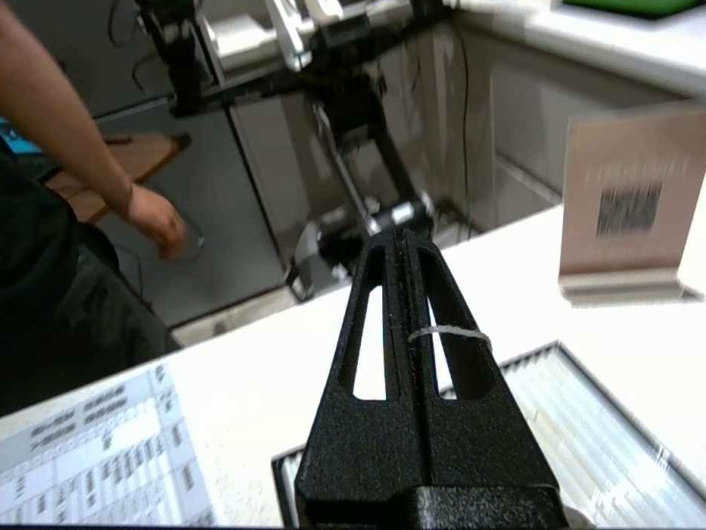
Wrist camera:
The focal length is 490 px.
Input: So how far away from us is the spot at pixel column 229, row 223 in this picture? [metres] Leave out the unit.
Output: 1.751
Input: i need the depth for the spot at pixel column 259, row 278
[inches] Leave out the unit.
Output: 75.4
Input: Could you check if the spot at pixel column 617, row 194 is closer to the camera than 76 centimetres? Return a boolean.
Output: true
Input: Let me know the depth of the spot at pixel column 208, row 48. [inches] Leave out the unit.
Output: 55.8
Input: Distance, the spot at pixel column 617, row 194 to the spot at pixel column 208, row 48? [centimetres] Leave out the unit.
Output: 133.0
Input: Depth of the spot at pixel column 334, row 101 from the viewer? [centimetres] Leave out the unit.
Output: 119.9
